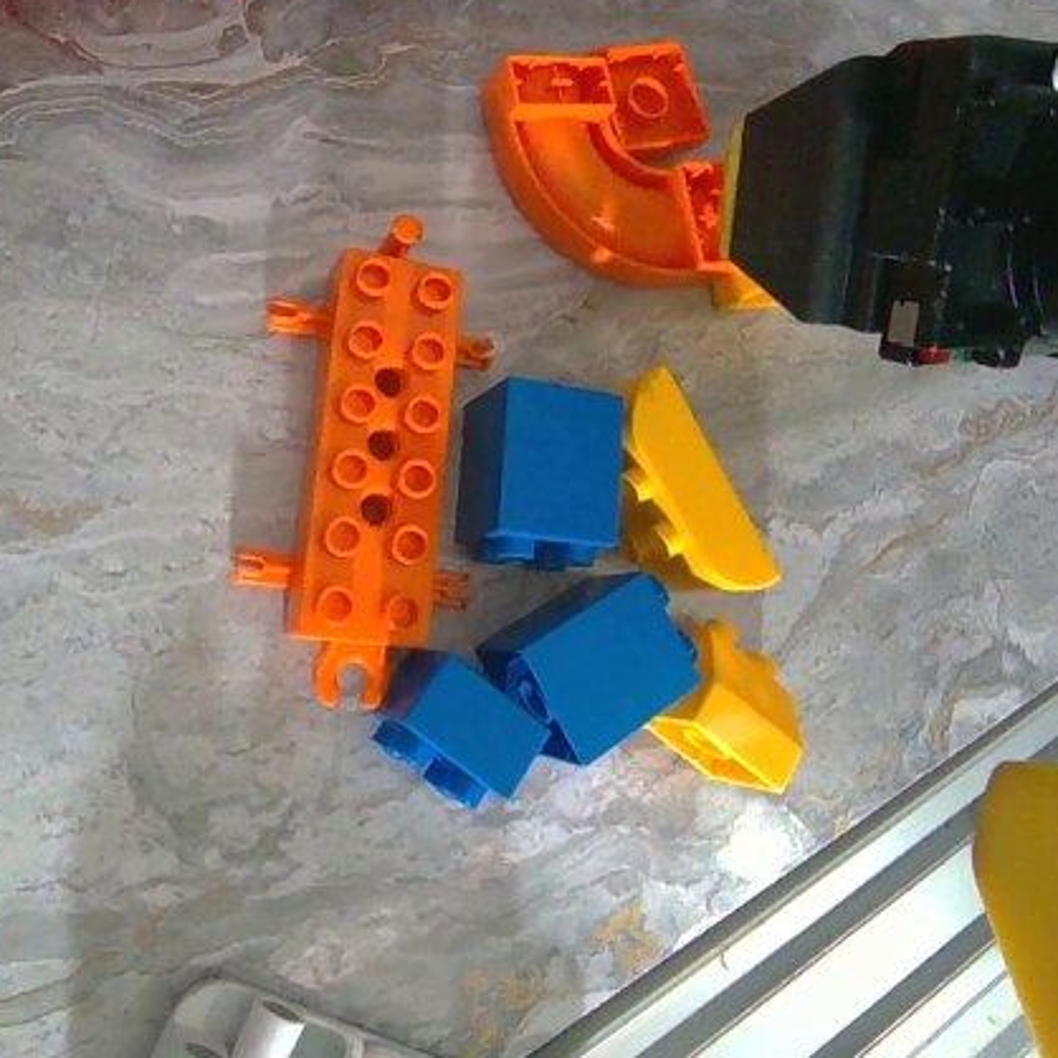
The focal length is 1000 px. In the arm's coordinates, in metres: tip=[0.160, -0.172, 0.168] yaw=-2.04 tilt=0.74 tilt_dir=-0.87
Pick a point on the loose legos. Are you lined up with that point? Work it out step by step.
Loose legos: pixel (378, 454)
Going straight down, the gripper lands at: (251, 737)
Gap right in the picture ≈ 0.025 m
Gap up in the picture ≈ 0.068 m
Picture right, in the arm's axes = (cos(yaw), sin(yaw)) = (cos(-2.04), sin(-2.04)) = (-0.452, -0.892)
Picture up, in the arm's axes = (-sin(yaw), cos(yaw)) = (0.892, -0.452)
Move = gap right * picture right + gap up * picture up = 0.025 * (-0.452, -0.892) + 0.068 * (0.892, -0.452) = (0.049, -0.053) m
Goal = tip + move = (0.160, -0.172) + (0.049, -0.053) = (0.209, -0.225) m
Distance to move = sqrt(0.049^2 + (-0.053)^2) = 0.072 m
Lined up (within 0.02 m)? 0.072 >= 0.02, so no
